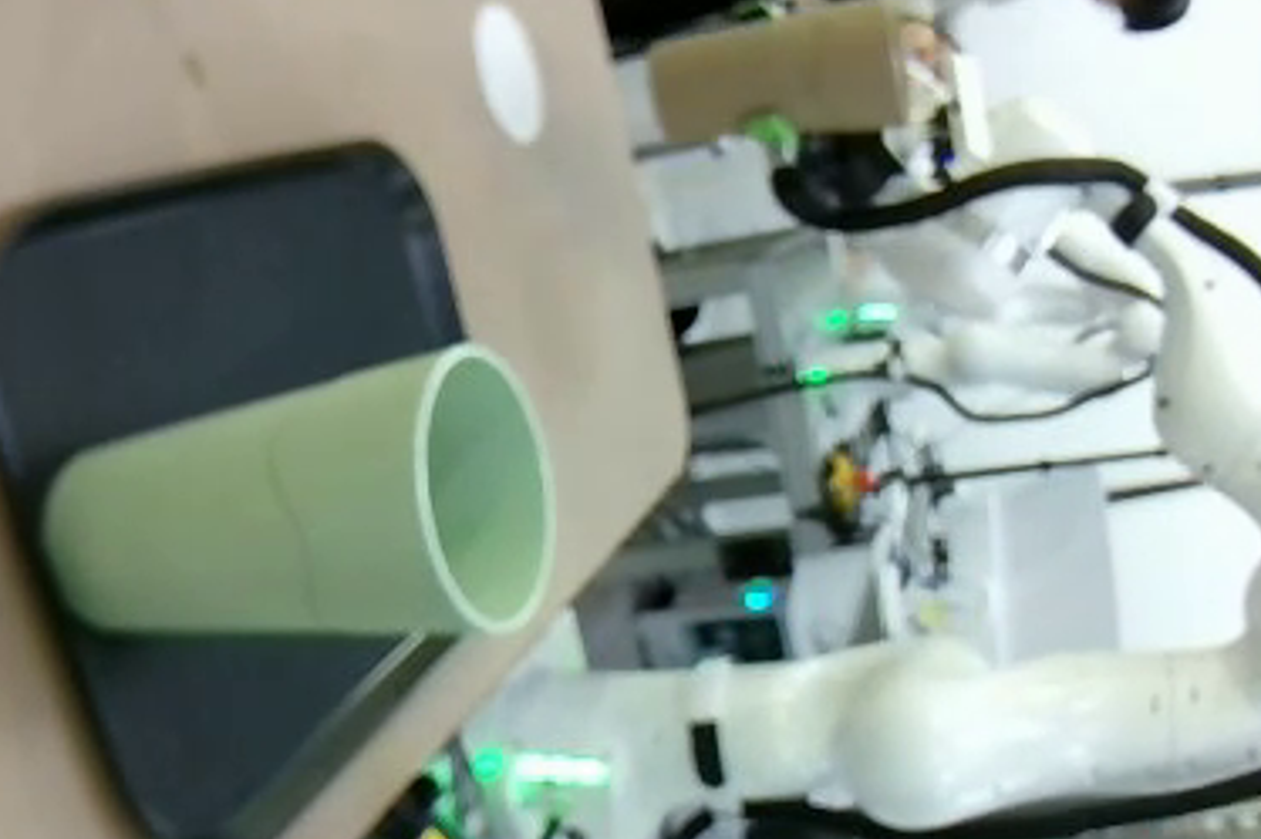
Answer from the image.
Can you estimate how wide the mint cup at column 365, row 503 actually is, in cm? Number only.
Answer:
7.3
